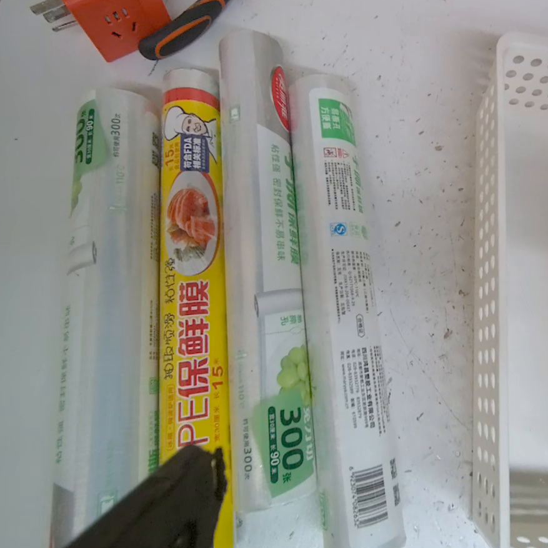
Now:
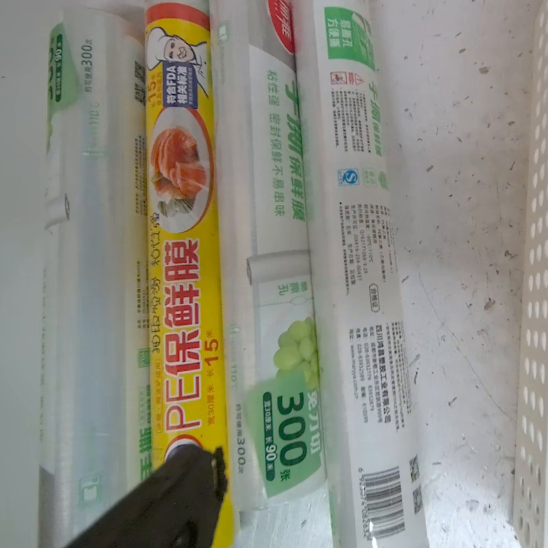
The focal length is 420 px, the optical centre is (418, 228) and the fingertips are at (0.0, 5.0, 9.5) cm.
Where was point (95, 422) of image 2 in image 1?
[112, 442]
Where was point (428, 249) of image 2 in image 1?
[397, 289]
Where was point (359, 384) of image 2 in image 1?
[349, 396]
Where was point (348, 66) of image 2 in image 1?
[337, 143]
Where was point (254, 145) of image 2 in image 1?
[260, 203]
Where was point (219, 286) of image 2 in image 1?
[225, 320]
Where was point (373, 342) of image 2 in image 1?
[360, 362]
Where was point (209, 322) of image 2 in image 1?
[216, 351]
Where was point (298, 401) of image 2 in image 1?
[296, 414]
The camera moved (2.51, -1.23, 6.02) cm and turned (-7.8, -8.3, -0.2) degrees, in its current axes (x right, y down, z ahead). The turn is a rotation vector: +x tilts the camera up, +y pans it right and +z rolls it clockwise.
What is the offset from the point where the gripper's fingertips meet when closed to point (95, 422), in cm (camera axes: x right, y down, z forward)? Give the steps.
Match in image 1: (112, 442)
Lens distortion: small
With the camera's turn undone = (112, 442) rotated by (7.8, 8.3, 0.2) degrees = (209, 359)
Shift in x = 209 - 95 = 114 px
Pixels from centre = 209 - 418 = -209 px
Depth = (focal length * move right - pixels from centre * move ahead) / shift = (420 * 2.51 - (-209) * 6.02) / 114 = (1054.2 - (-1258.18)) / 114 = 2312.38 / 114 = 20.3 cm
Right of the camera ~ -15.6 cm
Down from the camera ~ 8.8 cm
From the fingertips = (right, down, depth) - fingertips = (-15.6, 8.8, 20.3) - (0.0, 5.0, 9.5) = (-15.6, 3.8, 10.8) cm
Between the fingers? no
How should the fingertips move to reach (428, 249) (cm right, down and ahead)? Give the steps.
Match in image 1: (397, 289)
Lens distortion: small
With the camera's turn undone = (397, 289) rotated by (7.8, 8.3, 0.2) degrees = (458, 231)
Shift in x = 458 - 428 = 30 px
Pixels from centre = 458 - 418 = 40 px
Depth = (focal length * move right - pixels from centre * move ahead) / shift = (420 * 2.51 - 40 * 6.02) / 30 = (1054.2 - 240.8) / 30 = 813.4 / 30 = 27.1 cm
Right of the camera = (x - centre x) * depth / focal length = (428 - 418) * 27.1 / 420 = 0.6 cm
Down from the camera = (y - centre y) * depth / focal length = (249 - 228) * 27.1 / 420 = 1.4 cm
From the fingertips = (right, down, depth) - fingertips = (0.6, 1.4, 27.1) - (0.0, 5.0, 9.5) = (0.6, -3.6, 17.6) cm
Between the fingers? no
